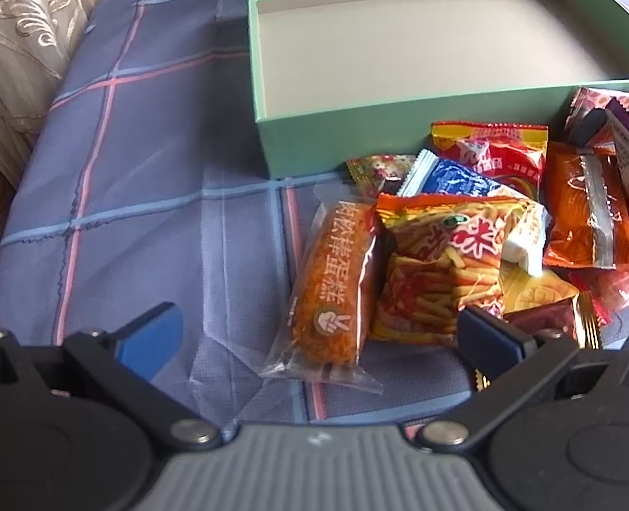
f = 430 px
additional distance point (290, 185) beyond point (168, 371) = 58 millimeters
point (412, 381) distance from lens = 221 millimeters
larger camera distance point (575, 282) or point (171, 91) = Point (171, 91)
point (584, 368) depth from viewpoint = 80 millimeters
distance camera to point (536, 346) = 96 millimeters
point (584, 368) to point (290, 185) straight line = 238 millimeters
